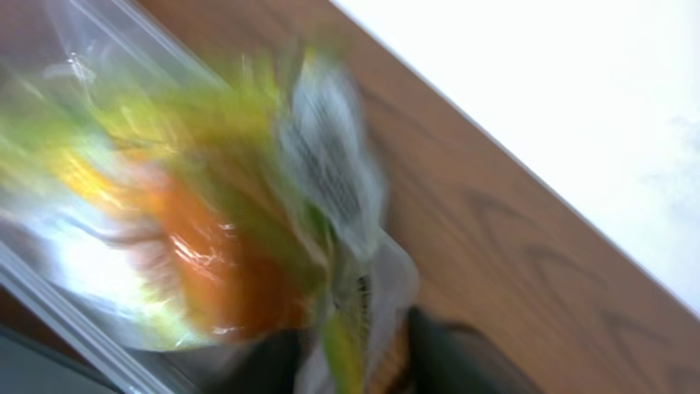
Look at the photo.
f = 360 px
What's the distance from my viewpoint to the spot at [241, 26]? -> ~0.365 metres.
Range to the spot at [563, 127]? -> ~0.379 metres.
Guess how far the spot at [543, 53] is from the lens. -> ~0.344 metres.
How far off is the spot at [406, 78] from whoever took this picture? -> ~0.425 metres.
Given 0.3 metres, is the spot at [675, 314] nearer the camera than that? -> No.
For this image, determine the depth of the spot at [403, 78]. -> ~0.423 metres.
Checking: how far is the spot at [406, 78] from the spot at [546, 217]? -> ~0.232 metres.
